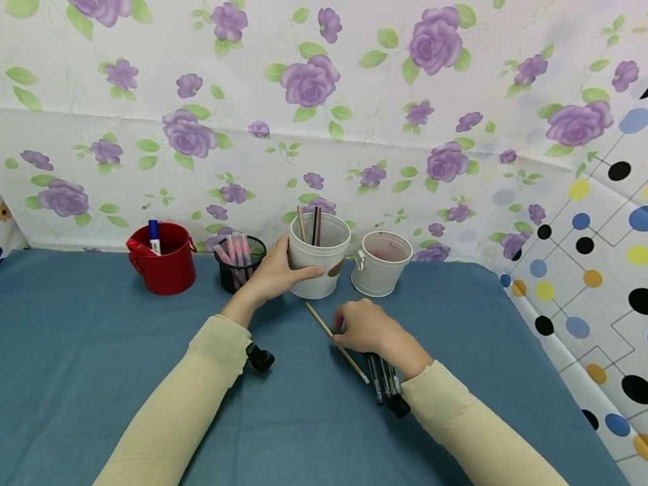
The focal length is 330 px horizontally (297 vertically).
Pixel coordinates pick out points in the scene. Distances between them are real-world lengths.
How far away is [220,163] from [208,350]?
1.124ft

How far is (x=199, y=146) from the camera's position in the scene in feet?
1.79

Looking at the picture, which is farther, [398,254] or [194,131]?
[398,254]

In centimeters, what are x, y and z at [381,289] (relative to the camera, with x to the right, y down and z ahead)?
(11.6, 10.5, 67.2)

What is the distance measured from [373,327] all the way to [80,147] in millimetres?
542

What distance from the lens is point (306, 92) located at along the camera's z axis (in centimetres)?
51.3

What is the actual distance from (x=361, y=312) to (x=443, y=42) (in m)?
0.45

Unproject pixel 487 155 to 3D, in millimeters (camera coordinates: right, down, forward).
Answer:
(302, -181, 630)

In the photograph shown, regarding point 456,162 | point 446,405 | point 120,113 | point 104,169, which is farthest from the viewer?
point 456,162

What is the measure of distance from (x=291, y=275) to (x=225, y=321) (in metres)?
0.13

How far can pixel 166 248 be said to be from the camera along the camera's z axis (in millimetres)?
566

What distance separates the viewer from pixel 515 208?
0.69m

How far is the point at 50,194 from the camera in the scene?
0.55 m

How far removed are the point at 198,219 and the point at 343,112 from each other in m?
0.35

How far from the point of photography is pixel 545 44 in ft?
1.68

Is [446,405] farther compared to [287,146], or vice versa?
[287,146]

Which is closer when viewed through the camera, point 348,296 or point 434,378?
point 434,378

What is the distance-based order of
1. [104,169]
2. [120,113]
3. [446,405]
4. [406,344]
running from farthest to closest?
[104,169]
[120,113]
[406,344]
[446,405]

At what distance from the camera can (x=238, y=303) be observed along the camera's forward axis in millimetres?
475

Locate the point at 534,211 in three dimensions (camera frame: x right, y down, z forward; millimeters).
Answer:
(411, -68, 668)

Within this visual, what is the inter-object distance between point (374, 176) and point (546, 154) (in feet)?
1.00

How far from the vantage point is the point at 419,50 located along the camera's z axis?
1.611 ft

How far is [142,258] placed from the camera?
518 millimetres
